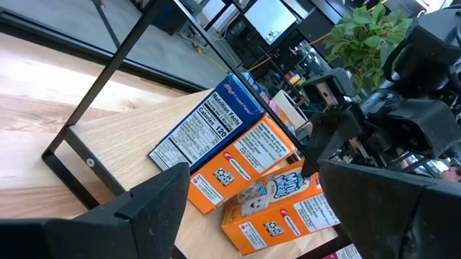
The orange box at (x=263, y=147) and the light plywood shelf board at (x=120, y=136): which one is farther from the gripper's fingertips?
the light plywood shelf board
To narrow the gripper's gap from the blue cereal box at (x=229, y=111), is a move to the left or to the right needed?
left
